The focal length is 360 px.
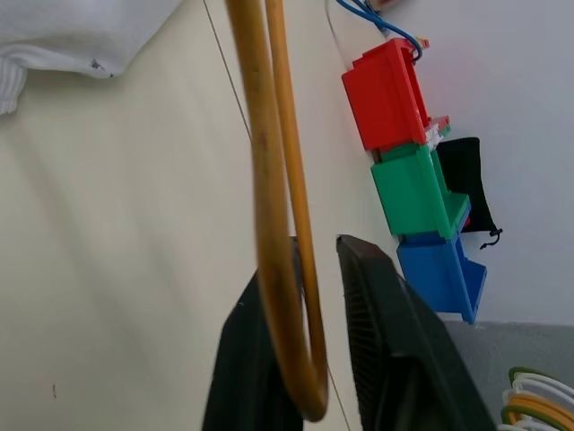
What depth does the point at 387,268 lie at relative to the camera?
0.243ft

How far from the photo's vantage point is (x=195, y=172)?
24.1 cm

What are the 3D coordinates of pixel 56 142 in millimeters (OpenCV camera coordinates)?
(-112, -35, 172)

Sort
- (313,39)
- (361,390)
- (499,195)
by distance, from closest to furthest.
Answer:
1. (361,390)
2. (313,39)
3. (499,195)

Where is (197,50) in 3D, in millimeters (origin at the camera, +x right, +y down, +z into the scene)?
(-64, -122, 261)

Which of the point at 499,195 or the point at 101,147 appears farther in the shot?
the point at 499,195

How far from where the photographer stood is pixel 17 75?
15.2 centimetres

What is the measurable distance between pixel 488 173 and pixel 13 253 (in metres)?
0.646

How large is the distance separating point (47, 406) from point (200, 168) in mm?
156

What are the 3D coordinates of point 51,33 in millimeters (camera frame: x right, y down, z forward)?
(-102, -79, 153)

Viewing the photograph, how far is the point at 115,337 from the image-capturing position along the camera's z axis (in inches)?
7.07

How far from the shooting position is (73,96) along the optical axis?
0.180 metres

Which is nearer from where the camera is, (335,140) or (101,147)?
(101,147)

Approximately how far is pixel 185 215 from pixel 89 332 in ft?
0.286

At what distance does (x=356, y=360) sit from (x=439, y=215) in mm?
433

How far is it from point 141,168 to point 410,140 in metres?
0.354

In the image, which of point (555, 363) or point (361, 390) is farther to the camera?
point (555, 363)

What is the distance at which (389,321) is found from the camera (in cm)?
6.2

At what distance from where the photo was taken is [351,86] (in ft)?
1.510

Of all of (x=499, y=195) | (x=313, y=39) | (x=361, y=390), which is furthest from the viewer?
(x=499, y=195)

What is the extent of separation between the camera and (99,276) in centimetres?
17.9

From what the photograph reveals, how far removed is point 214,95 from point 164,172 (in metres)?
0.083

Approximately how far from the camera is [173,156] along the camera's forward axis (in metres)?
0.228
